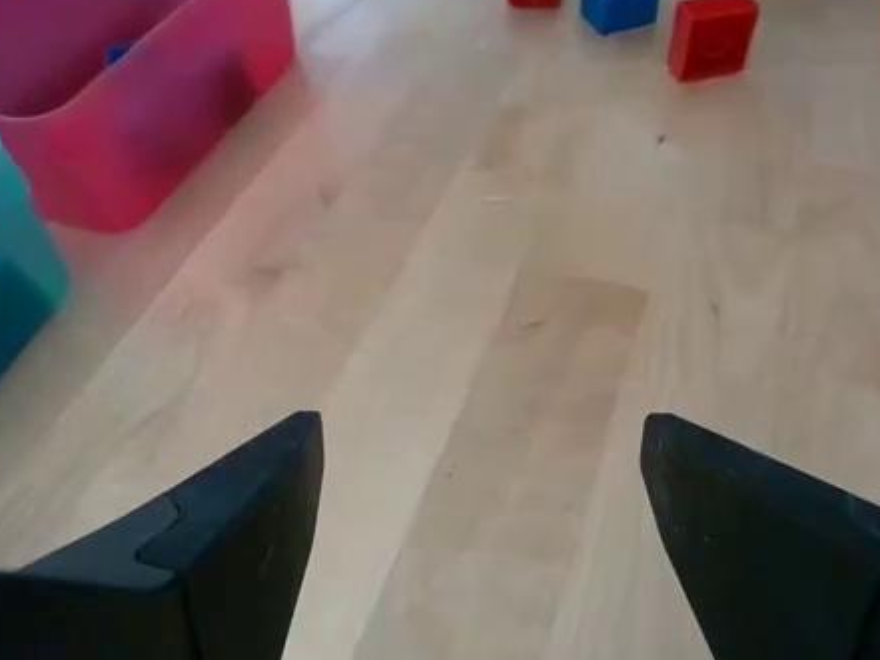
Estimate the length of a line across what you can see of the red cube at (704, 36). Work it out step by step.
Physical size ≈ 3.5 cm
Edges: (673, 36), (751, 36)
Size in pixels = 751 - 673 = 78 px
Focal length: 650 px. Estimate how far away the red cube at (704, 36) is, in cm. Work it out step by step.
Depth = focal length · physical size / size in pixels = 650 · 3.5 / 78 = 29.2 cm
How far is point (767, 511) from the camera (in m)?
0.073
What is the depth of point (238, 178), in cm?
31.3
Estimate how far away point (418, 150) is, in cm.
30.8
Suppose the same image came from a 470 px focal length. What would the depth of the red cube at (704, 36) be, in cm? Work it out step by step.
Depth = focal length · physical size / size in pixels = 470 · 3.5 / 78 = 21.1 cm
